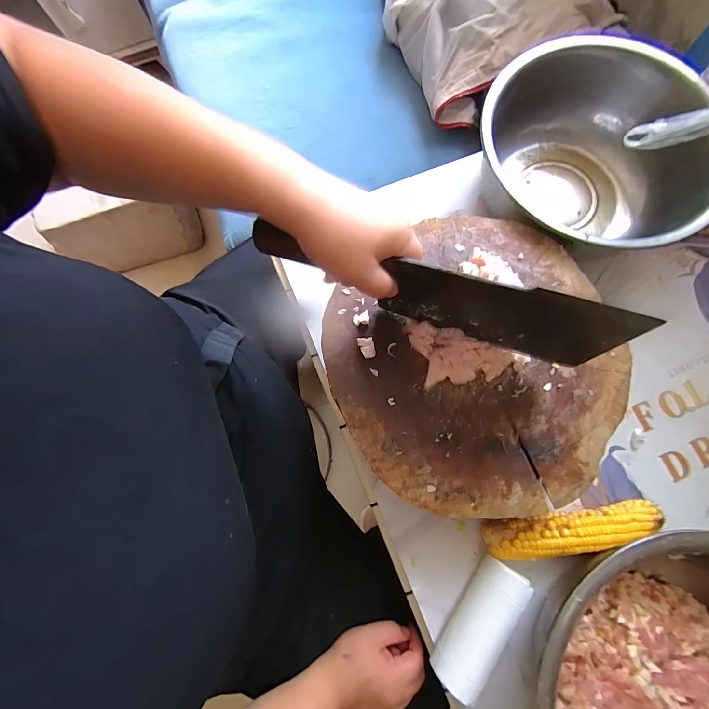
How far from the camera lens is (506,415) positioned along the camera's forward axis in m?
0.320

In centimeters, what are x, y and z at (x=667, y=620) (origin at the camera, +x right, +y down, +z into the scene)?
(30.9, 26.2, 32.3)

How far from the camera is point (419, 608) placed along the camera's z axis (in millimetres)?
364

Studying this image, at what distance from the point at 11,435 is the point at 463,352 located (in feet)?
1.022

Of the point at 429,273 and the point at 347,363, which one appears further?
the point at 347,363

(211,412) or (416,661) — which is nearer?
(211,412)

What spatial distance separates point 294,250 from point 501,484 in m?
0.281

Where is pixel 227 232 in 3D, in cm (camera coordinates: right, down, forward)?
(-26.3, -25.3, 67.7)

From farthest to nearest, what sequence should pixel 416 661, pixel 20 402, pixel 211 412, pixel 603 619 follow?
1. pixel 416 661
2. pixel 603 619
3. pixel 211 412
4. pixel 20 402

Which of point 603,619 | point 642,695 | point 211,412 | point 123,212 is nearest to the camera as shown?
point 211,412

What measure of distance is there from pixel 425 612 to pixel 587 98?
26.43 inches

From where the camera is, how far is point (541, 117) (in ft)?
1.500

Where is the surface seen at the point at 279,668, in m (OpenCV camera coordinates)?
(-0.078, 0.329, 0.344)

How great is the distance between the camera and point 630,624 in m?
0.292

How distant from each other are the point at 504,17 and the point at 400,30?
0.655ft

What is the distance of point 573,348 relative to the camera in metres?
0.270

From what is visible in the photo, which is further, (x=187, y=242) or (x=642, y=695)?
(x=187, y=242)

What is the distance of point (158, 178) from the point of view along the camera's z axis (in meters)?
0.240

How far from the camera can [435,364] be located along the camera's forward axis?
0.321 m

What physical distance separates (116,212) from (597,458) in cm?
115.0

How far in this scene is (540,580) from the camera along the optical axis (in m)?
0.365

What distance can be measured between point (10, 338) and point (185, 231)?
0.962 m

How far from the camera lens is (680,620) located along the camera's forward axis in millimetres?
325
